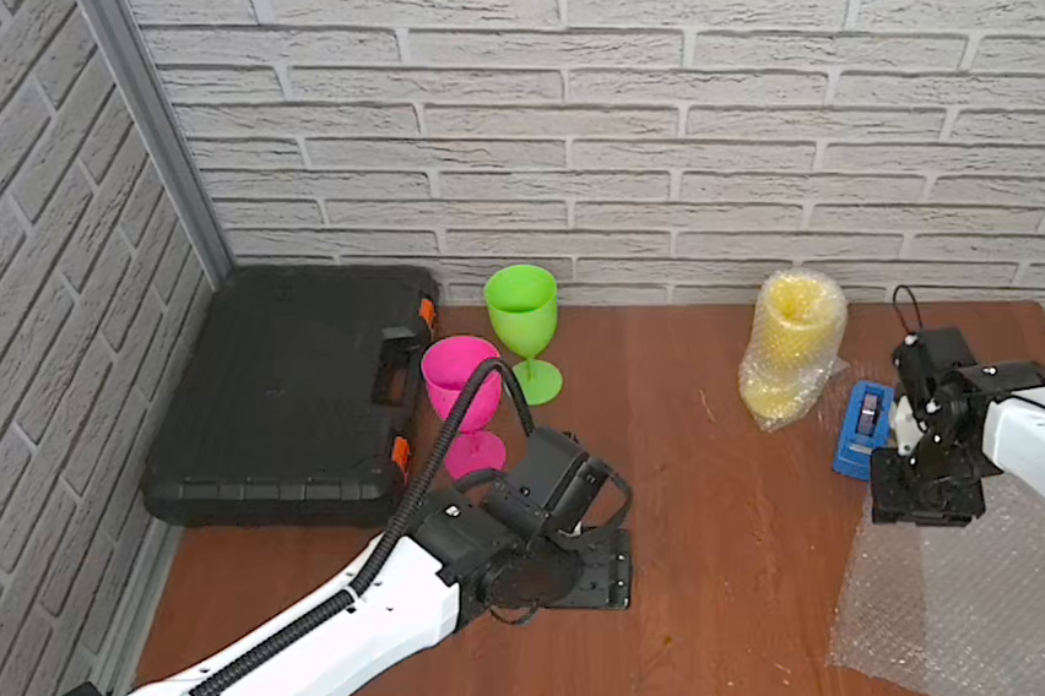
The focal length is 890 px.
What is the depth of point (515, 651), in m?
0.92
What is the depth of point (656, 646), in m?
0.93
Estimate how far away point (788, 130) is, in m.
1.05
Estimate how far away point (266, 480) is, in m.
0.95
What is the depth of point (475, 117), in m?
1.05
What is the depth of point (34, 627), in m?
0.84
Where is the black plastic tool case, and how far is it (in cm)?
(294, 397), 103.9 cm
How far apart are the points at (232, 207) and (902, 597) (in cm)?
93.8
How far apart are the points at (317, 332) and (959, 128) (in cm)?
82.1
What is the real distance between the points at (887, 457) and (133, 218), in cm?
86.1
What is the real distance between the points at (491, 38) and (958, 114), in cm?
54.6
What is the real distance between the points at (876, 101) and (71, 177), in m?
0.86
